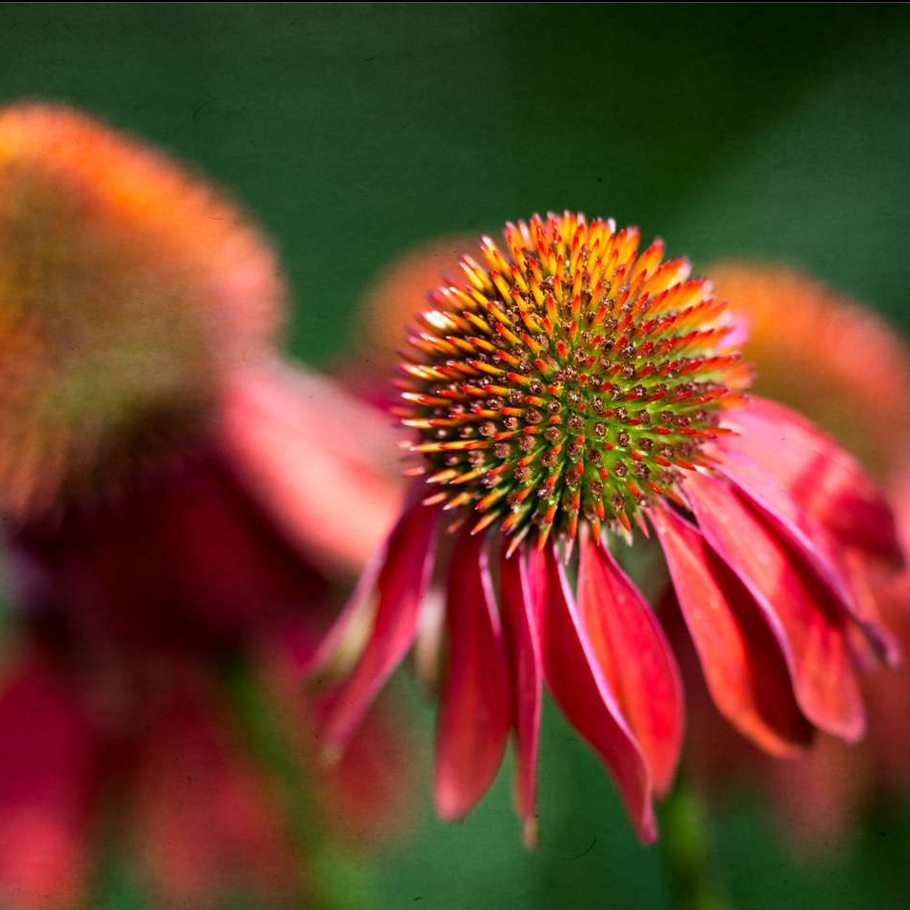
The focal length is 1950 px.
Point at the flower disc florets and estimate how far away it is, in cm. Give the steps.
Position in the image: (567, 377)
Edge pixels: (413, 451), (721, 302)
Size in the image = √((721 - 413)² + (451 - 302)²) = 342 px
Real size ≈ 2.9 cm
Distance = focal length · real size / size in the image = 1950 · 2.9 / 342 = 16.5 cm
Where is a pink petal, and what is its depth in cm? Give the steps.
Position in the image: (523, 680)
Edge pixels: (517, 547), (532, 845)
Size in the image = √((532 - 517)² + (845 - 547)²) = 298 px
Real size ≈ 2.6 cm
Distance = focal length · real size / size in the image = 1950 · 2.6 / 298 = 17.0 cm
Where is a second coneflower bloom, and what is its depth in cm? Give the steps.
Position in the image: (600, 471)
Edge pixels: (504, 236), (652, 837)
Size in the image = √((652 - 504)² + (837 - 236)²) = 619 px
Real size ≈ 5.4 cm
Distance = focal length · real size / size in the image = 1950 · 5.4 / 619 = 17.0 cm
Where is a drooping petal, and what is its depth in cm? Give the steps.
Position in the image: (469, 687)
Edge pixels: (463, 815), (475, 536)
Size in the image = √((475 - 463)² + (815 - 536)²) = 279 px
Real size ≈ 2.5 cm
Distance = focal length · real size / size in the image = 1950 · 2.5 / 279 = 17.5 cm
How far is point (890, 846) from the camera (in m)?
0.22
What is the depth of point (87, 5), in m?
0.24
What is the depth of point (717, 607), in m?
0.17
